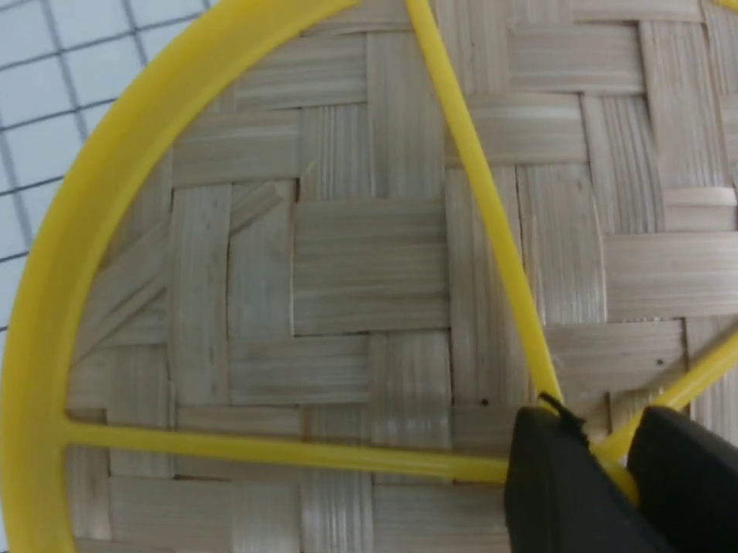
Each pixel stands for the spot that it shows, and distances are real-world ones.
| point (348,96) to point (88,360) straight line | 7.5 centimetres |
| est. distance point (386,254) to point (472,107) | 3.4 centimetres |
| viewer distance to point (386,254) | 13.5 centimetres |
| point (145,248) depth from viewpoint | 13.8 centimetres |
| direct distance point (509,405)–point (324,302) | 3.9 centimetres |
